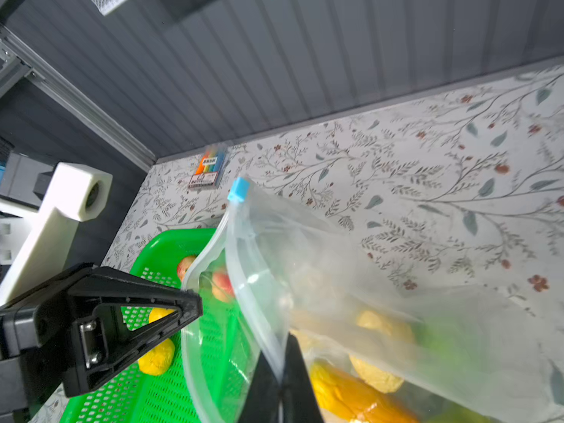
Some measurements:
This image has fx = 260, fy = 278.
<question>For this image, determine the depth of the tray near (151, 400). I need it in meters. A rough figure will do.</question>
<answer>0.43 m</answer>
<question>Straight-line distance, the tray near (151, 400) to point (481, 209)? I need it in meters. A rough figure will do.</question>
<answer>0.57 m</answer>
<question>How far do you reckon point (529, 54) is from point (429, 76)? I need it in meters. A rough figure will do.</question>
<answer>0.15 m</answer>
